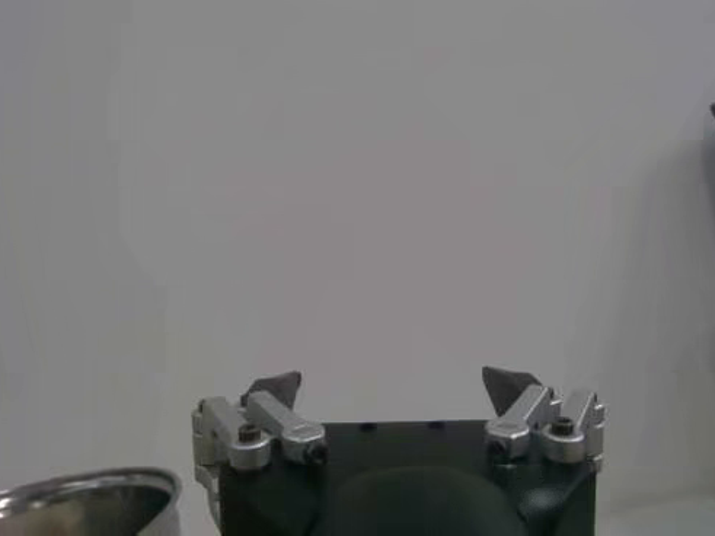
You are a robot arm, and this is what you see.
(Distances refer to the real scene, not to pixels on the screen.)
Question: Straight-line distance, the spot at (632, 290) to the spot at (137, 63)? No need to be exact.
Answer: 72 cm.

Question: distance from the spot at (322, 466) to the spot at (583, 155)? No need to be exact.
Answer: 60 cm.

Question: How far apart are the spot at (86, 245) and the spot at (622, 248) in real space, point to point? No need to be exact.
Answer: 70 cm.

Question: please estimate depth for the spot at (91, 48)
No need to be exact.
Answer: 66 cm.

